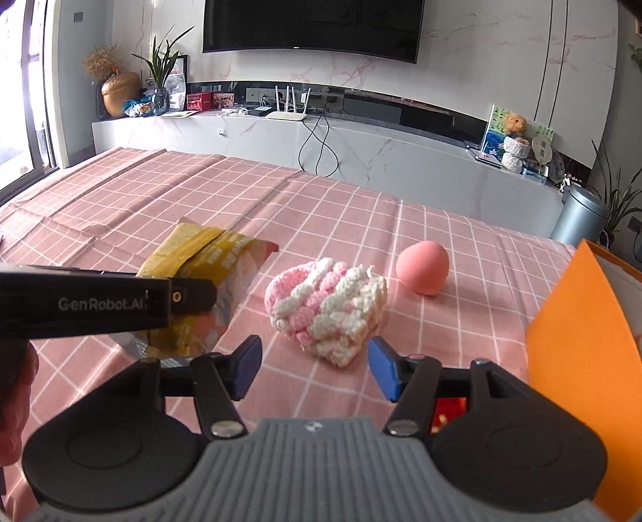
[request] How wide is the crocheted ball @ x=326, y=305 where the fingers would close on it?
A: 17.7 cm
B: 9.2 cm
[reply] B
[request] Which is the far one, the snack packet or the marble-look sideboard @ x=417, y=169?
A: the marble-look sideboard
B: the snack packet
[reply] A
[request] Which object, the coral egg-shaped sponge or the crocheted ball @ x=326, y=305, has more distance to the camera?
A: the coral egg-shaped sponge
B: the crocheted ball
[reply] A
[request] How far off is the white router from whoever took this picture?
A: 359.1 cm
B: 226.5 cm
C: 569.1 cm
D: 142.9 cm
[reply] D
